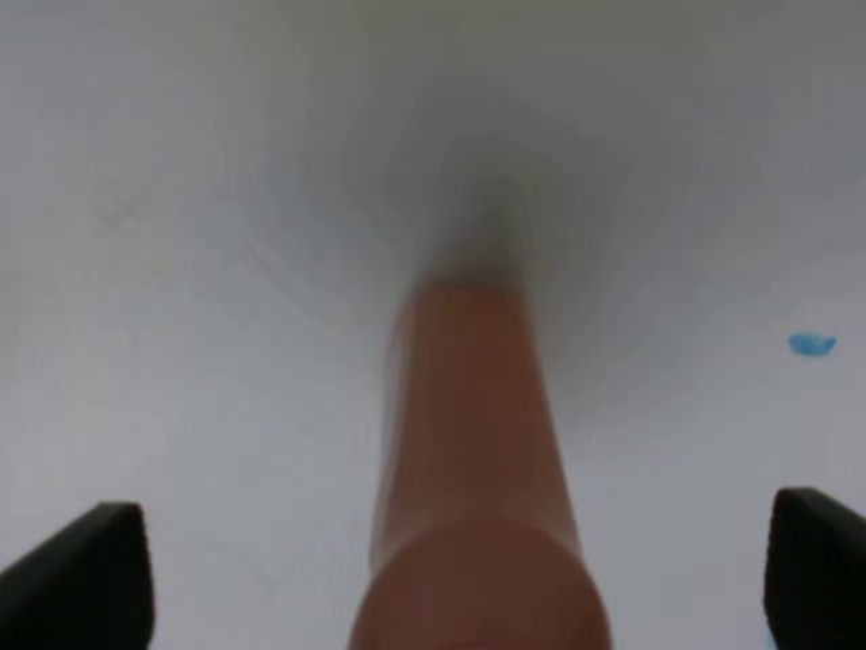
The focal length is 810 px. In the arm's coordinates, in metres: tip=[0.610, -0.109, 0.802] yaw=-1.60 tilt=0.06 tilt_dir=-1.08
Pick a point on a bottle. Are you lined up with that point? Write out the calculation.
Bottle: pixel (467, 447)
Spot straight below the gripper: (439, 362)
Offset right in the image ≈ 0.001 m
Offset up in the image ≈ 0.016 m (measured in the arm's xy plane; from this camera angle, the point appears below the landing spot)
Image right, in the arm's axes = (cos(yaw), sin(yaw)) = (cos(-1.60), sin(-1.60)) = (-0.029, -1.000)
Image up, in the arm's axes = (-sin(yaw), cos(yaw)) = (1.000, -0.029)
Move = offset right × image right + offset up × image up = 0.001 × (-0.029, -1.000) + 0.016 × (1.000, -0.029) = (0.016, -0.001) m
Goal = tip + move = (0.610, -0.109) + (0.016, -0.001) = (0.626, -0.110) m
Distance to move = √(0.016² + (-0.001)²) = 0.016 m
Lined up (within 0.02 m)? 0.016 < 0.02, so yes
